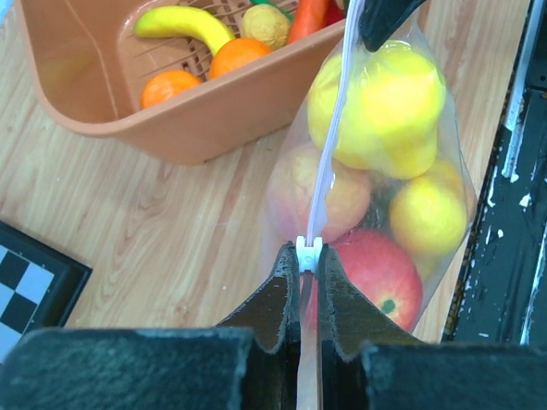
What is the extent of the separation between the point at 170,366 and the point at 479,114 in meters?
0.473

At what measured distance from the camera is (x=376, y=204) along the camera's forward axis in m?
0.217

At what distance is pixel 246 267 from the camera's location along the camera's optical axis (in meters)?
0.454

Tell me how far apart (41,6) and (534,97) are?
52.0 cm

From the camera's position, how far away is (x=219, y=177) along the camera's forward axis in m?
0.485

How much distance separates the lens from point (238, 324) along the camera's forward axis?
0.260 feet

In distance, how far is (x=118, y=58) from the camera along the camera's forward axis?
52.0cm

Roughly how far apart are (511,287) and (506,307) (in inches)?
0.83

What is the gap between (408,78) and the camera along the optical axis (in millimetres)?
187

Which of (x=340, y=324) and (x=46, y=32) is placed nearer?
(x=340, y=324)

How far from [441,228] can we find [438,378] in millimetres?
212

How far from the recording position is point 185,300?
46.3 centimetres

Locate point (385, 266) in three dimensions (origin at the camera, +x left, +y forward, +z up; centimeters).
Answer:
(-6.3, 21.9, -3.4)

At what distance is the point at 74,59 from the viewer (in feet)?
1.421

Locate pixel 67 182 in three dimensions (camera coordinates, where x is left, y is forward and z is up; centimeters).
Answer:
(26.1, 53.7, 2.8)

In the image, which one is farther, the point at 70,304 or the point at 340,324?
the point at 70,304

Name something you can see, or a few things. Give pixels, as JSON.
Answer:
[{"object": "zipper", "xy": [329, 138]}]

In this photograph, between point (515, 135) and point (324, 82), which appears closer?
point (324, 82)
